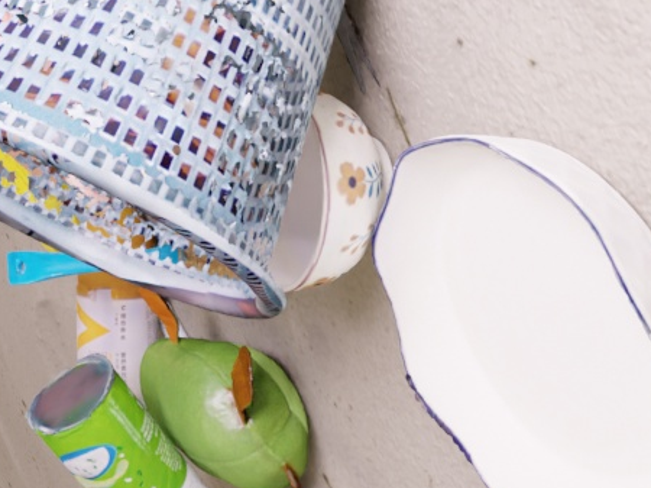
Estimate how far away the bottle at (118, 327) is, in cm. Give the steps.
Edge pixels: (135, 285), (135, 395)
Actual span ≈ 9.0 cm
Apparent span = 395 − 285 = 110 px
Focal length ≈ 1330 px
Depth = focal length × actual span ÷ apparent span = 1330 × 9.0 ÷ 110 = 108.8 cm
